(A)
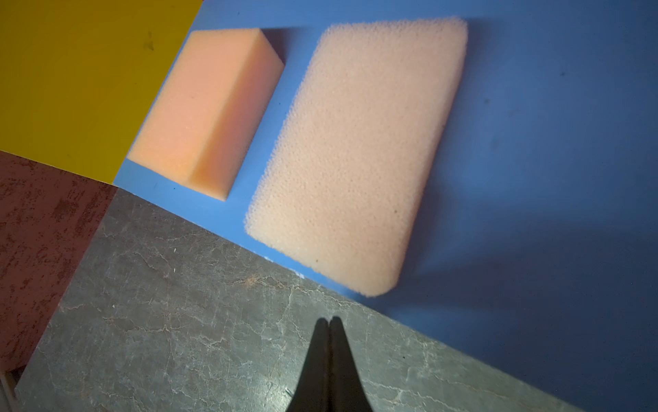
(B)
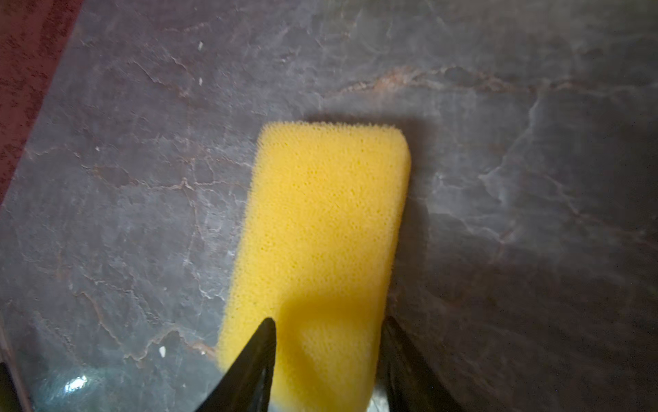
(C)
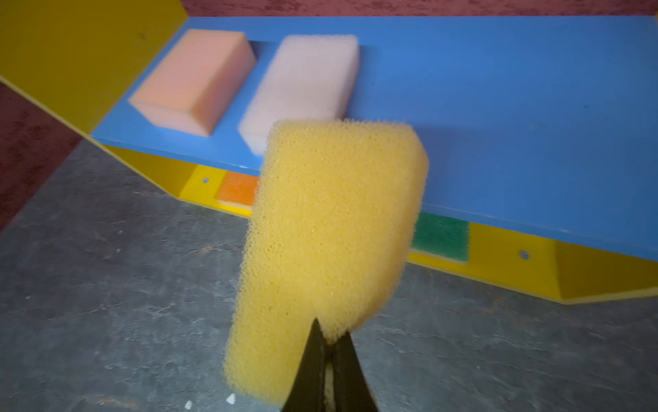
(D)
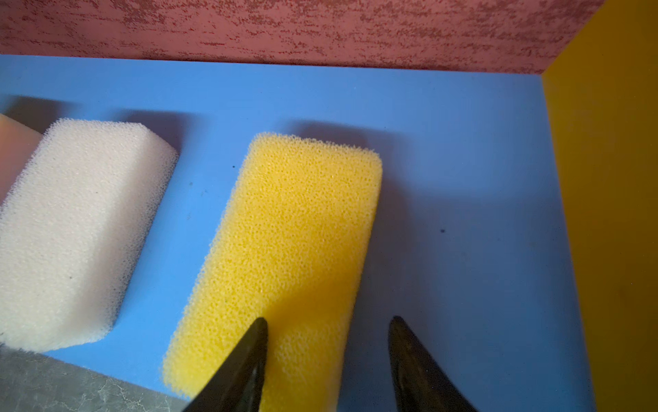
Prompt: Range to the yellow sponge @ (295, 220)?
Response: 10.5 centimeters.

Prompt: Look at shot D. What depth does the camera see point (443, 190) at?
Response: 12.9 centimeters.

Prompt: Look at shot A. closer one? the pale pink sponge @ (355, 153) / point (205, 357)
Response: The pale pink sponge @ (355, 153).

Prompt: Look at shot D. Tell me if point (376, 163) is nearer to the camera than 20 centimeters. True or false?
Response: True.

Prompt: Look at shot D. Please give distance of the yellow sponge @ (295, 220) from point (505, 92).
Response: 15.1 centimeters.

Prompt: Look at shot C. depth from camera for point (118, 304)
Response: 31.1 centimeters.

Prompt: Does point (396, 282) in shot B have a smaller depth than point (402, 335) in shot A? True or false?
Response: True.

